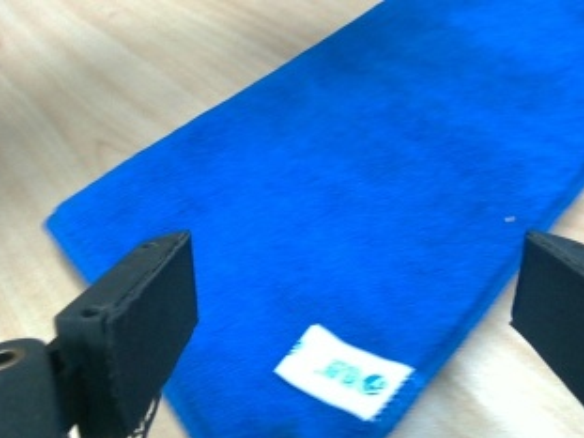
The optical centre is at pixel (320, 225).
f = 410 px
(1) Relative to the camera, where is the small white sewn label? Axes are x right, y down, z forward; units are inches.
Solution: (0.2, 1.9, 5.2)
